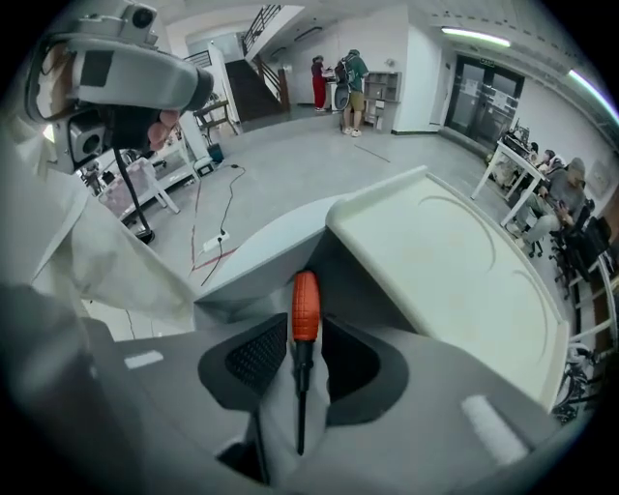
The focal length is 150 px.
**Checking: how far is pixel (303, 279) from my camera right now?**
~0.13 meters

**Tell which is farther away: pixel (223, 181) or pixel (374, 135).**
pixel (374, 135)

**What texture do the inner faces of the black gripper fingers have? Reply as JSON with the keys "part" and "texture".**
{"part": "gripper fingers", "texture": "small raised bumps or dimples"}

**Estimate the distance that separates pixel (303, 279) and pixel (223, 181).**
~2.08 meters

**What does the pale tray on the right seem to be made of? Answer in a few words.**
Smooth plastic, it seems

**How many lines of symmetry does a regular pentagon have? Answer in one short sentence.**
A regular pentagon has five lines of symmetry.

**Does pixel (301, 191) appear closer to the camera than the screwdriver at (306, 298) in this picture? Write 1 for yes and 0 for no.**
0

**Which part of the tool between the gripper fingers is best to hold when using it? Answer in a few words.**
Hold it by the handle

